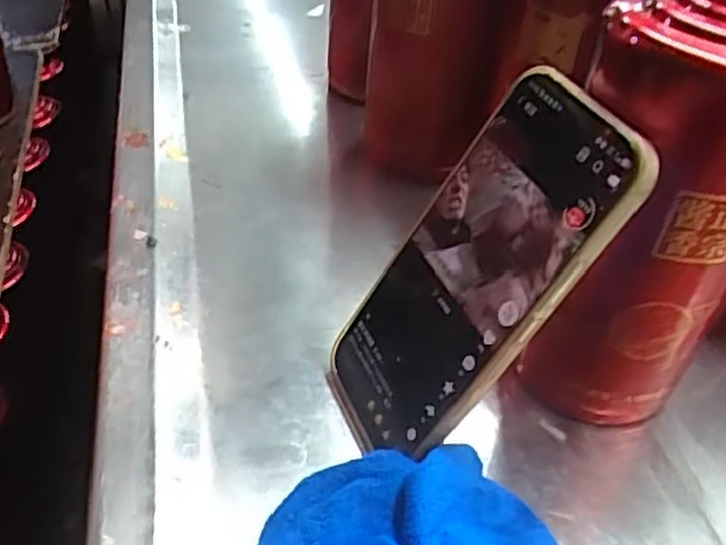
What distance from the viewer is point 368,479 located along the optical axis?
0.910ft

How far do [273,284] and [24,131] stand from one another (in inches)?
22.13

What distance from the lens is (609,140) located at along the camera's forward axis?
0.247 metres

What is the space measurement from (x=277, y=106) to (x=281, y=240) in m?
1.129

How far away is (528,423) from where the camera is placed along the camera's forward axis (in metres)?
0.340

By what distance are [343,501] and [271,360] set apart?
0.101 m

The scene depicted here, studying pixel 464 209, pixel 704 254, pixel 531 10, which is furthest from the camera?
pixel 531 10

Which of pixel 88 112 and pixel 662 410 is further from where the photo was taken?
pixel 88 112

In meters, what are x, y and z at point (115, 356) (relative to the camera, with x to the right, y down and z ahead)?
(-0.113, 0.038, 0.344)

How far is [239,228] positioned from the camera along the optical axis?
0.438 metres

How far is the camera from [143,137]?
48.8cm

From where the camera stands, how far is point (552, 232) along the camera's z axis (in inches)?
10.30

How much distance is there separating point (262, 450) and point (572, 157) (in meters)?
0.171

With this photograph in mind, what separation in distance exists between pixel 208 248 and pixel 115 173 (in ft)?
0.302

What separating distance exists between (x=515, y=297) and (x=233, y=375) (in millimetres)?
142

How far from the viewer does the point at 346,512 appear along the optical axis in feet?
0.874

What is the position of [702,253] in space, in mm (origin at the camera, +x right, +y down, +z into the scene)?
(122, -7, 269)

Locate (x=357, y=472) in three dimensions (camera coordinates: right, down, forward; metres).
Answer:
(-0.002, 0.076, 0.285)

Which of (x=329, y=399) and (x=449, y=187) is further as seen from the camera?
(x=329, y=399)

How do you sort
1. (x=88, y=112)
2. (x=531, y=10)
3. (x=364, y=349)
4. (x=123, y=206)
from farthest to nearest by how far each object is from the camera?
(x=88, y=112), (x=123, y=206), (x=531, y=10), (x=364, y=349)

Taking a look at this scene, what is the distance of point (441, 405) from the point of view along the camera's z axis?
28.7 cm

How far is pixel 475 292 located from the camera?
0.935ft

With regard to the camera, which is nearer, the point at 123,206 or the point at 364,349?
the point at 364,349
